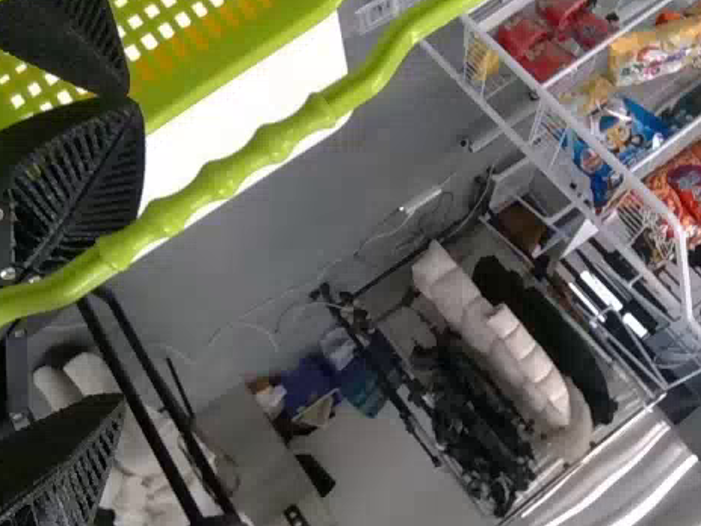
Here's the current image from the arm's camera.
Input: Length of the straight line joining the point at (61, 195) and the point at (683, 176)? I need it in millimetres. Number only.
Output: 1524
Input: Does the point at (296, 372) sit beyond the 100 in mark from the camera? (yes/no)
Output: yes
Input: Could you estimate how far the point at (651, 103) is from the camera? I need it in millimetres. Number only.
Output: 1651
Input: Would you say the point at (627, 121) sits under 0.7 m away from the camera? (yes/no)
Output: no
